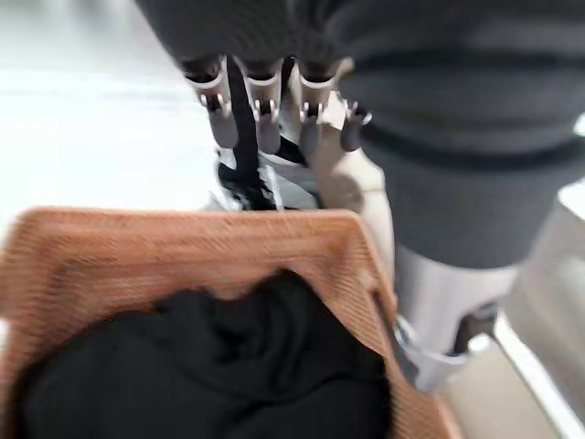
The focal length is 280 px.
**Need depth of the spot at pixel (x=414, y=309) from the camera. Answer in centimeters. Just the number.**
9.5

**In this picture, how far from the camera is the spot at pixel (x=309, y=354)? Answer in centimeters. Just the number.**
31.3

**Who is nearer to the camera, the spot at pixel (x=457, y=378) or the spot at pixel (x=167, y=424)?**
spot at pixel (x=167, y=424)

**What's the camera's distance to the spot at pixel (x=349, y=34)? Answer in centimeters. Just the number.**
5.4

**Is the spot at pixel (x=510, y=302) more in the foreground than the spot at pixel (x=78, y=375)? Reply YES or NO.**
NO

